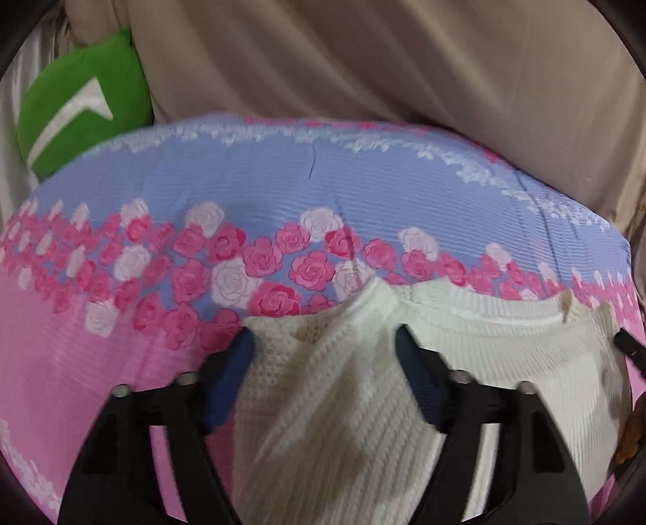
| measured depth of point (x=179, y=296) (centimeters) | 15.2 |
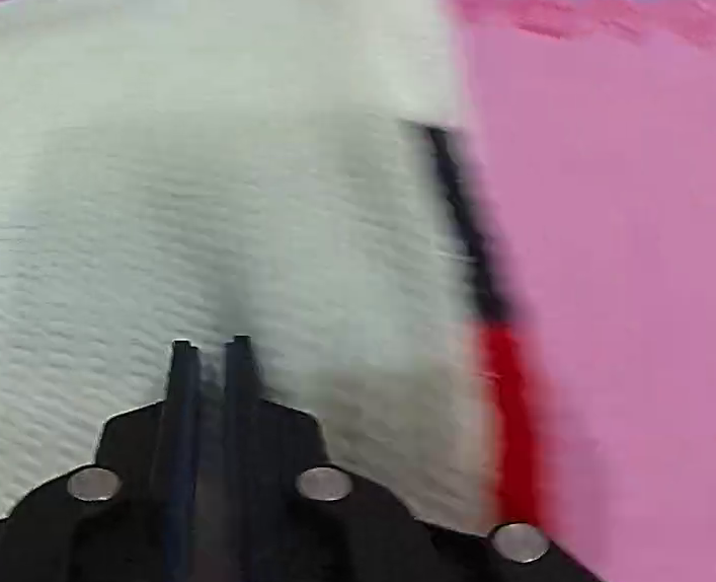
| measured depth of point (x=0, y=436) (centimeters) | 11.5 |
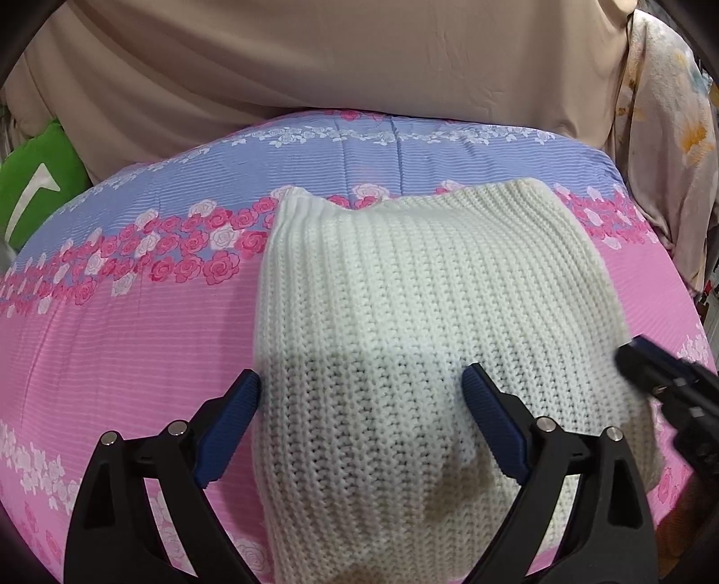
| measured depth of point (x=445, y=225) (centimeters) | 15.1 |
